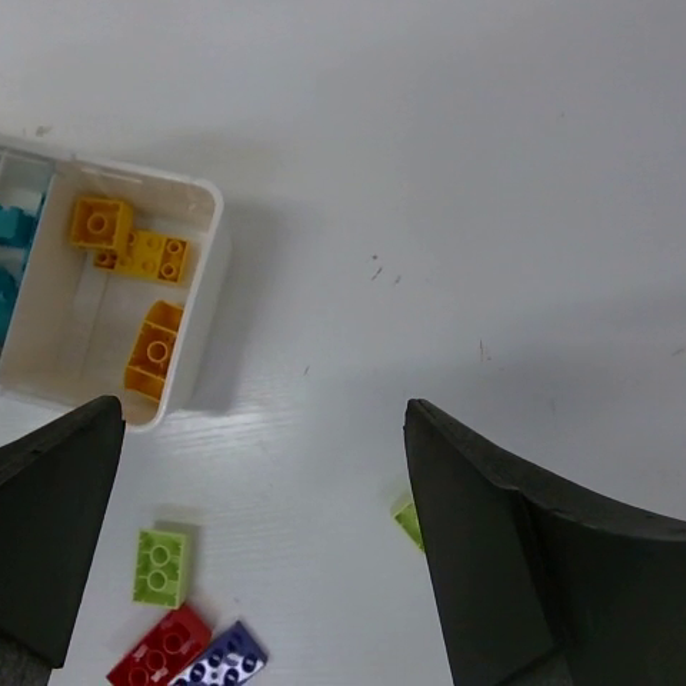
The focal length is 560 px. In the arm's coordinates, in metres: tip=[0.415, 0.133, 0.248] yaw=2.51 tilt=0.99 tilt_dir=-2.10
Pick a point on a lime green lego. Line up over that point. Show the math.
Lime green lego: at (163, 550)
Where the gripper would land: (330, 405)
Gap right in the picture: about -0.109 m
Gap up in the picture: about -0.096 m
Picture right, in the arm's axes = (cos(yaw), sin(yaw)) = (cos(2.51), sin(2.51)) = (-0.807, 0.590)
Picture up, in the arm's axes = (-sin(yaw), cos(yaw)) = (-0.590, -0.807)
Move = gap right * picture right + gap up * picture up = -0.109 * (-0.807, 0.590) + (-0.096) * (-0.590, -0.807) = (0.145, 0.013) m
Target = tip + move = (0.415, 0.133) + (0.145, 0.013) = (0.560, 0.146) m
Length of the move = sqrt(0.145^2 + 0.013^2) = 0.146 m
Lined up before the move (within 0.02 m)? 0.146 >= 0.02, so no
